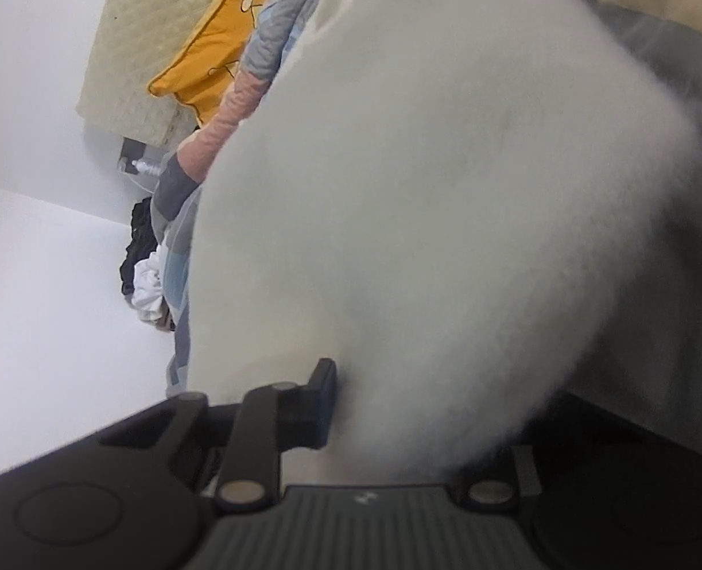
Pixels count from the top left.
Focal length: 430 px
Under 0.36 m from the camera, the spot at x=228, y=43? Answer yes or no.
No

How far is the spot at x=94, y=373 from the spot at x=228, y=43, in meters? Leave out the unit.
1.057

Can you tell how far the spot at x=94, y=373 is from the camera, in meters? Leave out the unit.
1.168

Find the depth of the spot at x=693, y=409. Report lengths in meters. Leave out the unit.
0.081

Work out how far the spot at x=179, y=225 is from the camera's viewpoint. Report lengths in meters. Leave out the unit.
0.850

